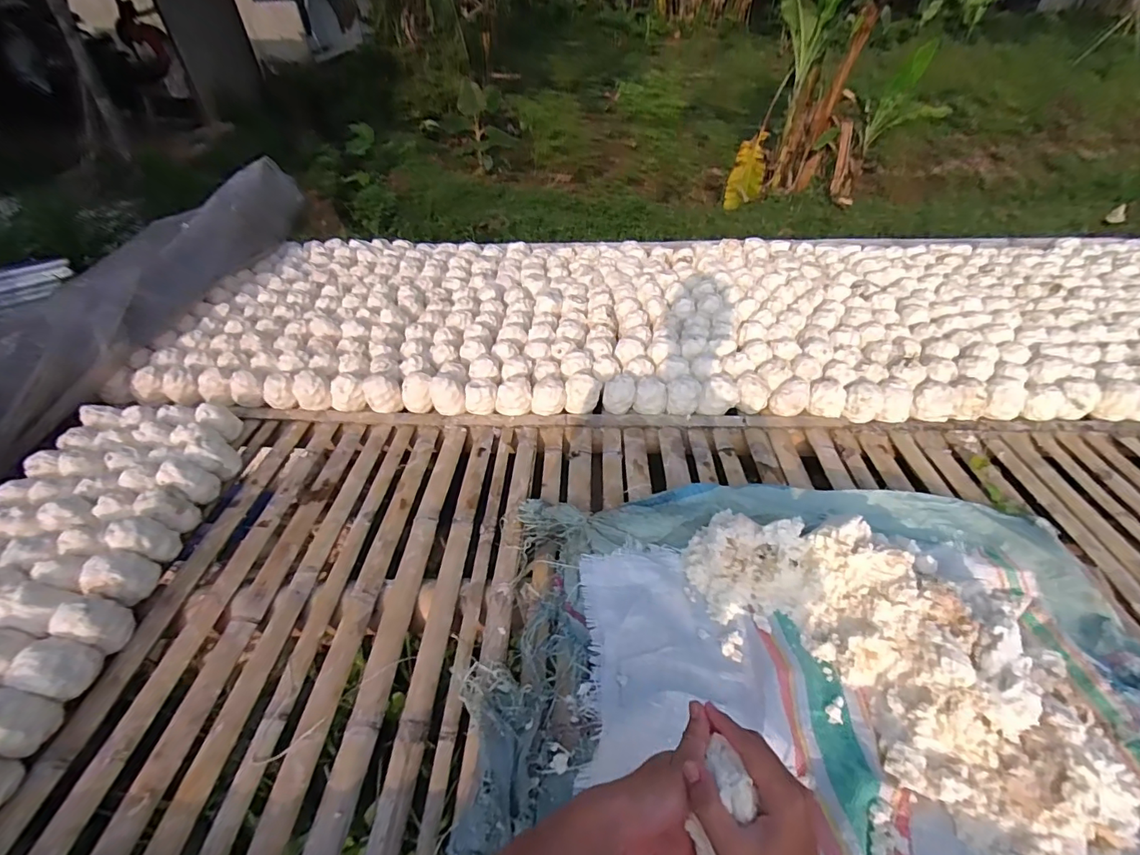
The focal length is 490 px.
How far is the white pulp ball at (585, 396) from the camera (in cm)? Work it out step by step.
Opposite edges: (581, 372), (581, 414)
Physical span ≈ 10.2 cm
Apparent span = 414 − 372 = 42 px
Depth = focal length × physical span / apparent span = 490 × 10.2 / 42 = 119.0 cm
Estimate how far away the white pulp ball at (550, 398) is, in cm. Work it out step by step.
Opposite edges: (548, 375), (548, 416)
Physical span ≈ 9.8 cm
Apparent span = 416 − 375 = 41 px
Depth = focal length × physical span / apparent span = 490 × 9.8 / 41 = 117.1 cm
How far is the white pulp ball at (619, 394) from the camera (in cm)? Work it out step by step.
Opposite edges: (620, 373), (620, 415)
Physical span ≈ 10.2 cm
Apparent span = 415 − 373 = 42 px
Depth = focal length × physical span / apparent span = 490 × 10.2 / 42 = 119.0 cm
